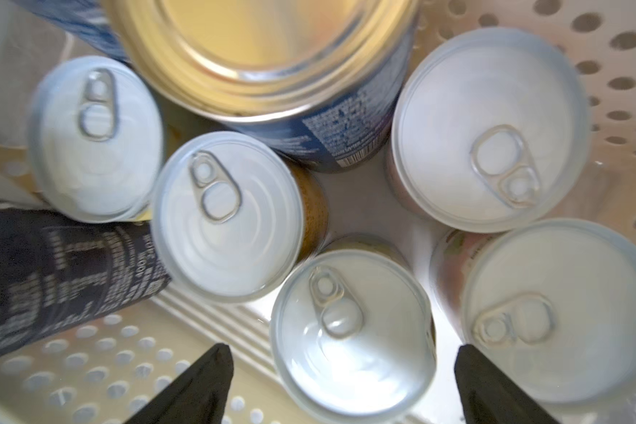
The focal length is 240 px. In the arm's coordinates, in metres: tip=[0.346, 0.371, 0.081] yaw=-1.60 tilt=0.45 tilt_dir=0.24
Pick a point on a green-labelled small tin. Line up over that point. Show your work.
Green-labelled small tin: pixel (353, 330)
Where the gripper would land: (344, 340)
Offset right in the picture ≈ 0.004 m
Offset up in the picture ≈ 0.004 m
Picture right, in the arm's axes = (cos(yaw), sin(yaw)) = (cos(-1.60), sin(-1.60)) = (-0.029, -1.000)
Picture up, in the arm's axes = (-sin(yaw), cos(yaw)) = (1.000, -0.029)
Move = offset right · picture right + offset up · picture up = 0.004 · (-0.029, -1.000) + 0.004 · (1.000, -0.029) = (0.004, -0.004) m
New position = tip + move = (0.346, 0.371) + (0.004, -0.004) = (0.350, 0.367) m
Length of the move = √(0.004² + (-0.004)²) = 0.006 m
Lined up already (within 0.02 m)? 0.006 < 0.02, so yes
